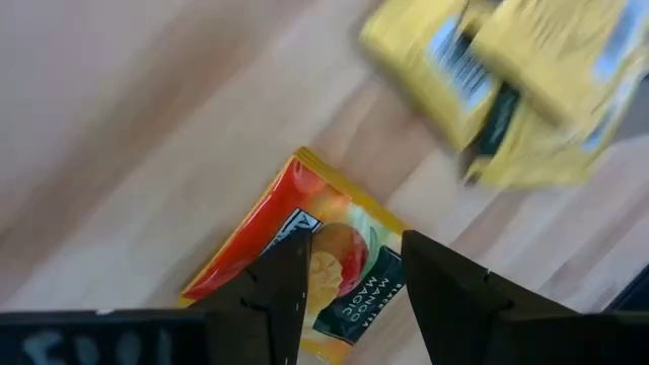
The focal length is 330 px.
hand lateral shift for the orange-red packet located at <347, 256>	left: 0.004 metres
